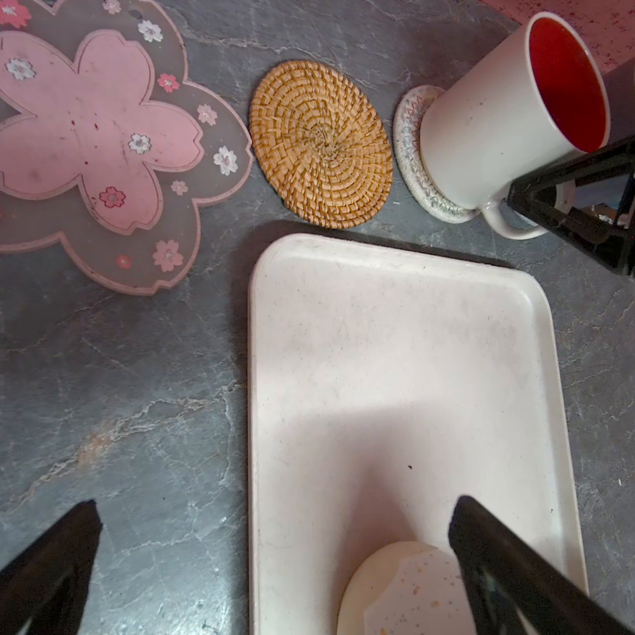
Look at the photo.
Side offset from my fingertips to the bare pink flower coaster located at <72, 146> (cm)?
Maybe 9.4 cm left.

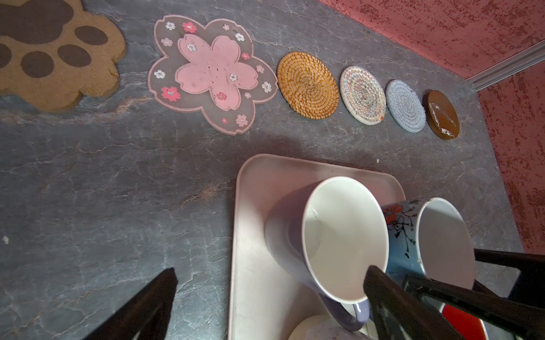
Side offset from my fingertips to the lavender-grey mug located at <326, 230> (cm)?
Maybe 6.8 cm right.

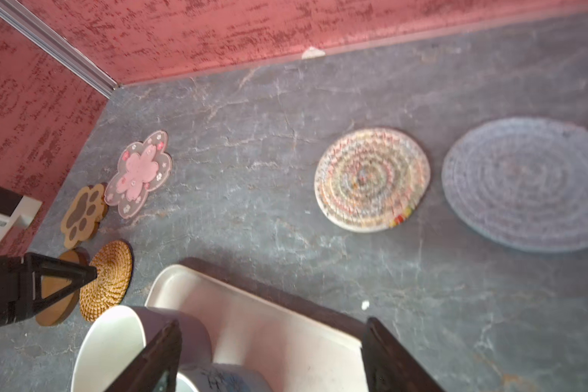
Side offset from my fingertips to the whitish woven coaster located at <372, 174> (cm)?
Maybe 10.6 cm right.

